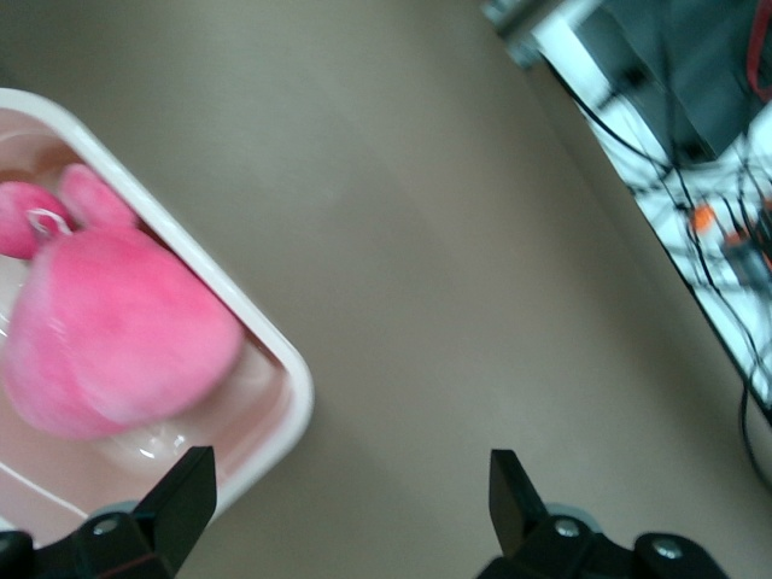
**How much does the wrist need to advance for the fingertips to be even with the toy at [100, 349]? In cm, please. Leave out the unit.**
15.9

**left or right for the toy at [100, 349]**
left

